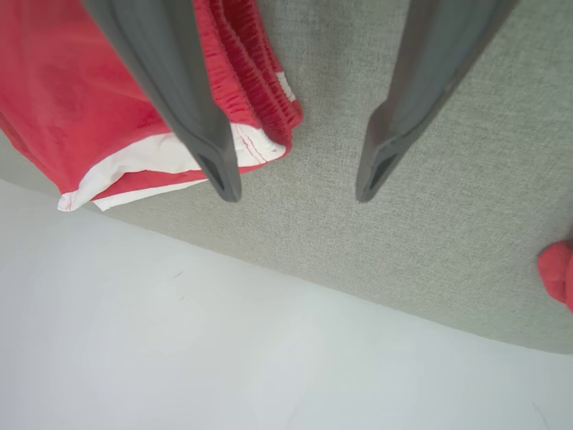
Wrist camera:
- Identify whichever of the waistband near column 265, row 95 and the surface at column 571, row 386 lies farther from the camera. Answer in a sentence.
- The surface at column 571, row 386 sits farther back.
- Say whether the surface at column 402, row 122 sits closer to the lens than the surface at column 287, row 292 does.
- Yes.
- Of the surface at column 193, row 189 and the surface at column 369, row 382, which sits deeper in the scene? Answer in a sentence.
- The more distant is the surface at column 369, row 382.
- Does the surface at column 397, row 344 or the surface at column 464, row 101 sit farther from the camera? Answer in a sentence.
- The surface at column 397, row 344, it's more distant.
